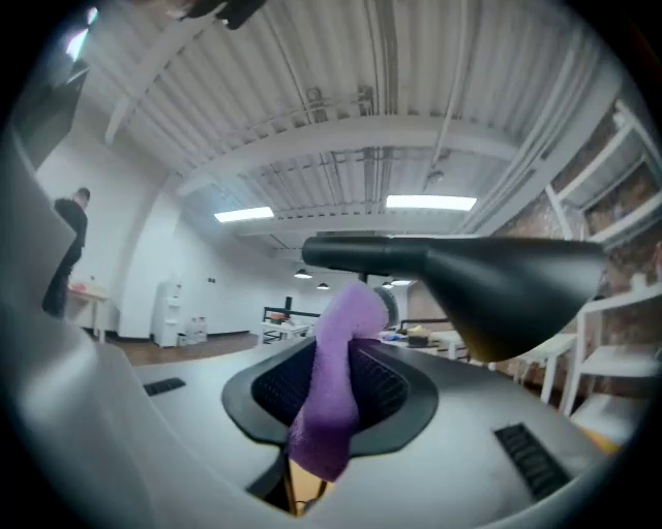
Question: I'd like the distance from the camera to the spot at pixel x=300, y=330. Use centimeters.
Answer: 228.3 centimeters or so.

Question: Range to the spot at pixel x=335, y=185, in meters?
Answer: It's about 2.358 meters away.

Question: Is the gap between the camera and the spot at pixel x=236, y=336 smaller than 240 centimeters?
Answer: No.

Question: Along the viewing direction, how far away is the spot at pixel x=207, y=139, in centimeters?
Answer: Around 145.6 centimeters.

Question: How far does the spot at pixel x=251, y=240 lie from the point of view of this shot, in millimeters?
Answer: The spot at pixel x=251, y=240 sits about 4366 millimeters away.

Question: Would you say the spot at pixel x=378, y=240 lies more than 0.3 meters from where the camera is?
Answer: No.

